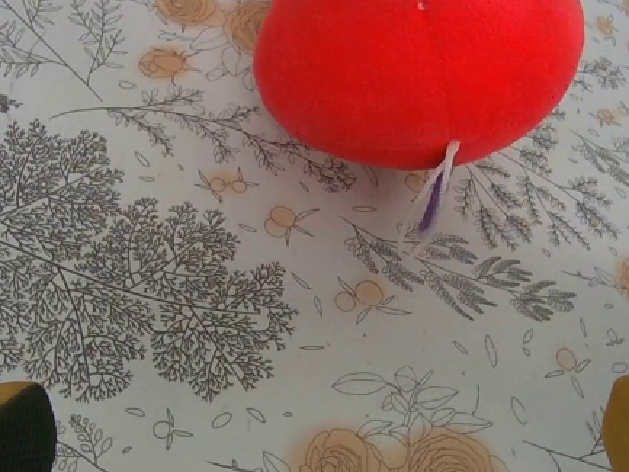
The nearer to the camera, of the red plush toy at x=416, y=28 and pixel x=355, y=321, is the red plush toy at x=416, y=28.
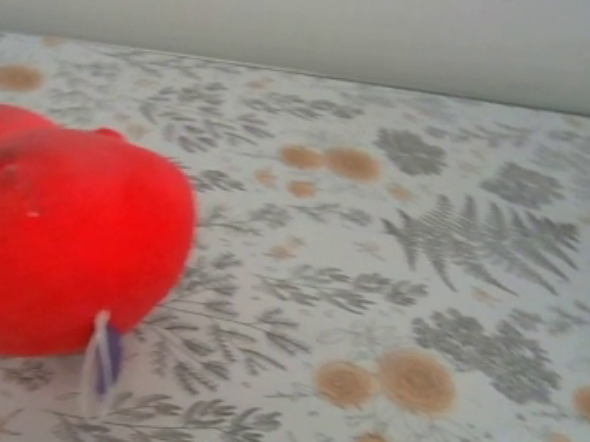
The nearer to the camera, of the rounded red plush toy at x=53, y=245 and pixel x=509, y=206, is the rounded red plush toy at x=53, y=245.
